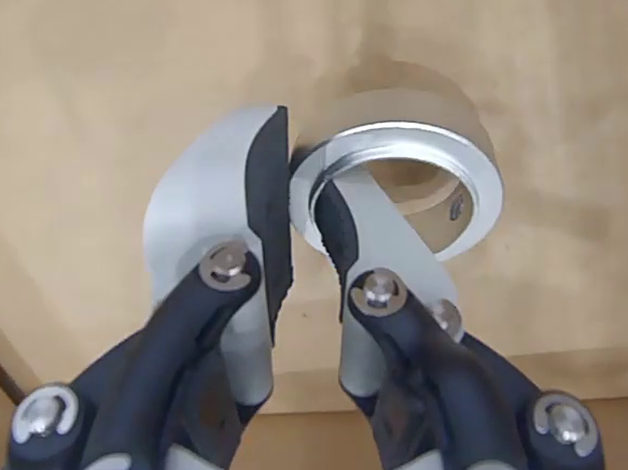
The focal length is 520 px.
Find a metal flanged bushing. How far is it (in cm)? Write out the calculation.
Pixel: (429, 150)
Opposite edges: (292, 165), (501, 179)
Apparent span = sqrt((501 - 292)^2 + (179 - 165)^2) = 209 px
Real span ≈ 4.8 cm
Distance from the camera = focal length * real span / apparent span = 520 * 4.8 / 209 = 11.9 cm
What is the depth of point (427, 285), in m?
0.096
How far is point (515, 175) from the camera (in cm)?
13.7
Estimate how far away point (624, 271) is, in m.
0.143
